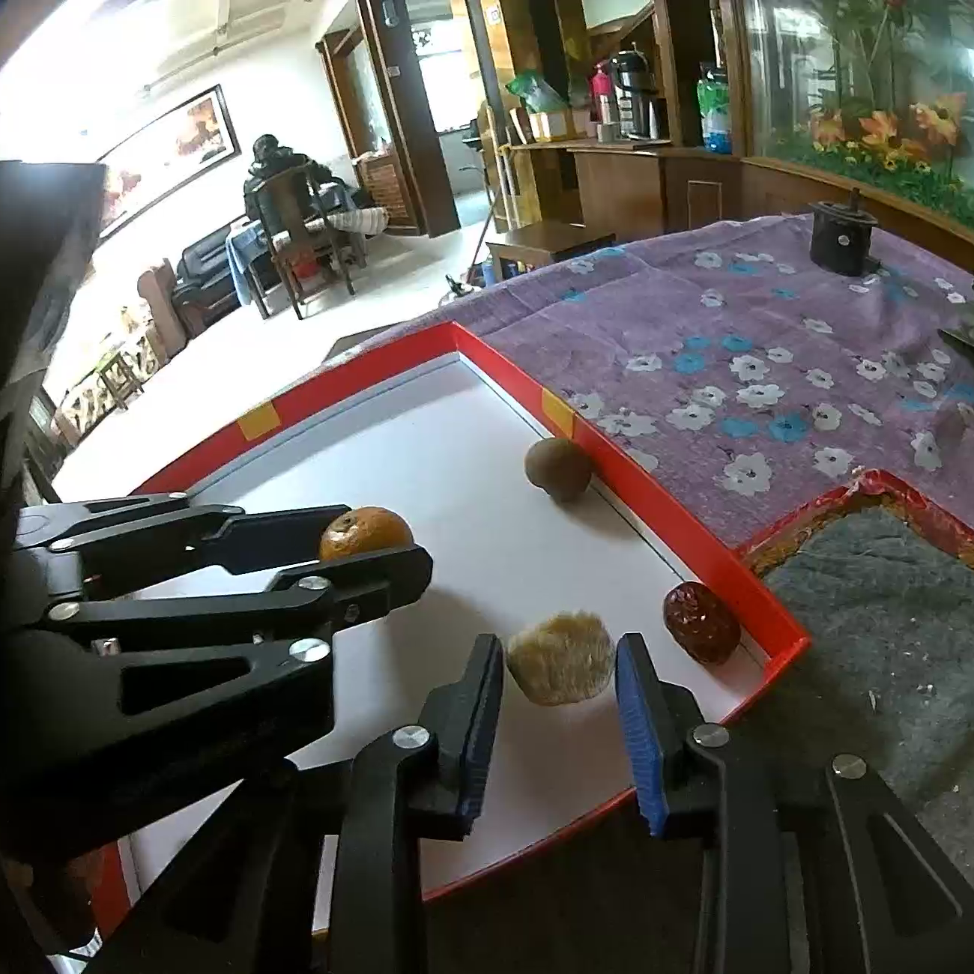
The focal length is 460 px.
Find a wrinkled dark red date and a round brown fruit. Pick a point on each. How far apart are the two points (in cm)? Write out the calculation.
Wrinkled dark red date: at (698, 620), depth: about 13.1 cm
Round brown fruit: at (365, 529), depth: about 14.1 cm
Gap in the image plane: about 10.7 cm
Depth gap = 14.1 - 13.1 = 1.0 cm
Straight-line distance = sqrt(gap in the image plane^2 + depth gap^2) = sqrt(10.7^2 + 1.0^2) = 10.7 cm
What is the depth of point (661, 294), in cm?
30.0
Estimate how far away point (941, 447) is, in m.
0.18
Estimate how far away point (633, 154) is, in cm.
104.6
